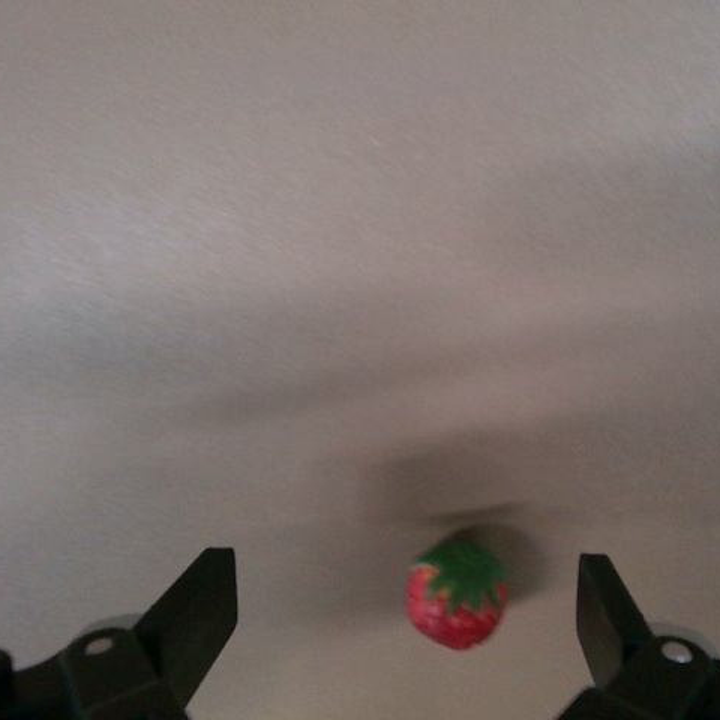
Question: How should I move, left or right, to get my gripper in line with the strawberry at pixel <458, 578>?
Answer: right

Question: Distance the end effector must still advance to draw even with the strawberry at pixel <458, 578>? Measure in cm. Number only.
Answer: 1.1

